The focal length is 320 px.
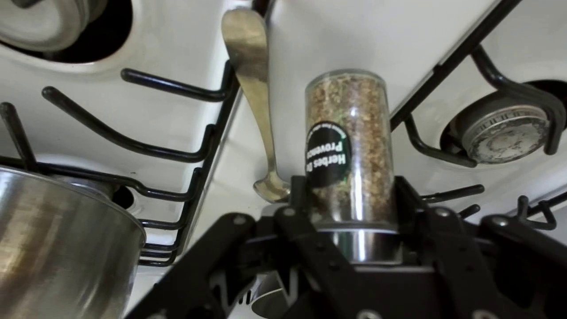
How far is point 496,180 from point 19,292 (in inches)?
15.71

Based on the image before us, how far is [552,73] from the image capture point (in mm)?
221

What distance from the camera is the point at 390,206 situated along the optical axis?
0.492 ft

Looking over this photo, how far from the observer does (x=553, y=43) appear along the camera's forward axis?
20.1 cm

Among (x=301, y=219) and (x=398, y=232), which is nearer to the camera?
(x=301, y=219)

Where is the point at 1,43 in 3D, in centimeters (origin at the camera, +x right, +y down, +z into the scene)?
(-16.7, -6.9, 19.0)

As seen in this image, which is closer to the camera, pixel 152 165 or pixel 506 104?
pixel 506 104

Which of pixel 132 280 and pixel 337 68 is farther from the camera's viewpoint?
pixel 132 280

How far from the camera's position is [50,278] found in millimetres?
211

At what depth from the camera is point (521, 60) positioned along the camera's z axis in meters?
0.211

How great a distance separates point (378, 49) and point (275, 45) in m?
0.059

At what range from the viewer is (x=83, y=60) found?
0.206 metres

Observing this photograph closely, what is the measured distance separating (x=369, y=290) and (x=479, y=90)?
21.7 cm

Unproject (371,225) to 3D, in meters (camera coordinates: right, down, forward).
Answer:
(0.037, 0.028, 0.142)

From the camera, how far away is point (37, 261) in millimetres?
208

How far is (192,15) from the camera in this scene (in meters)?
0.179

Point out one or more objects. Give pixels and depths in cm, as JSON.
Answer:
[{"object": "spoon", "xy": [257, 88], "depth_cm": 18.8}, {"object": "white strip", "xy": [346, 35], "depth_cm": 17.5}]

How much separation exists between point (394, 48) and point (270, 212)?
0.687 ft
